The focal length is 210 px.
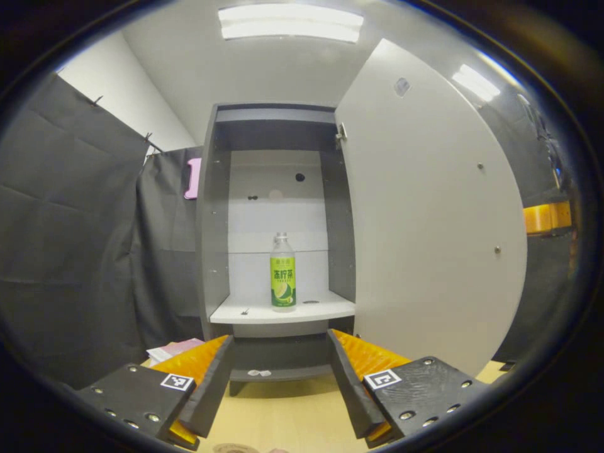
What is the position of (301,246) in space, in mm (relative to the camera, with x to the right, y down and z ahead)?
(-3, 83, 741)

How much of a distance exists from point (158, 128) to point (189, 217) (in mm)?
1692

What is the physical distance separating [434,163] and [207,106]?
2.93 meters

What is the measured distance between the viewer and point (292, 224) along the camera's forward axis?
75.0cm

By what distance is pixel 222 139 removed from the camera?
58.3cm

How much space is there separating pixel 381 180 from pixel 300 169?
19.64 inches

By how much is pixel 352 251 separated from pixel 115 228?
1165 mm

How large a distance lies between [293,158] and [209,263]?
1.935 feet

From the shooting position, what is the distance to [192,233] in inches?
39.60

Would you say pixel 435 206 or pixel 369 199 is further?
pixel 369 199

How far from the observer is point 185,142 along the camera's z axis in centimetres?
243.8

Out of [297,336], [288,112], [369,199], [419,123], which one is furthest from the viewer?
[297,336]

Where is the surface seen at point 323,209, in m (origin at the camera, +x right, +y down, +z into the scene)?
(0.084, -0.074, 0.783)

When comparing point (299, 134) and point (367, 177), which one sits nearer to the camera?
point (367, 177)

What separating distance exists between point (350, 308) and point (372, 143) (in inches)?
16.88

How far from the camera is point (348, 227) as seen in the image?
0.54 m

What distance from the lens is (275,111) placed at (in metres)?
0.53

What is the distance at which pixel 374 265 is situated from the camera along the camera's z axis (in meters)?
0.38

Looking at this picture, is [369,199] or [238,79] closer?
[369,199]

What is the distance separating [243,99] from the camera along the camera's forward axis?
2061 mm

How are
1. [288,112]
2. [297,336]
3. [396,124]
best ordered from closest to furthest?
[396,124]
[288,112]
[297,336]

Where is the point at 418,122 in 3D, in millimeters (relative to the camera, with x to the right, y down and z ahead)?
(189, -180, 234)

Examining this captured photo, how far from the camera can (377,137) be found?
35.0 cm
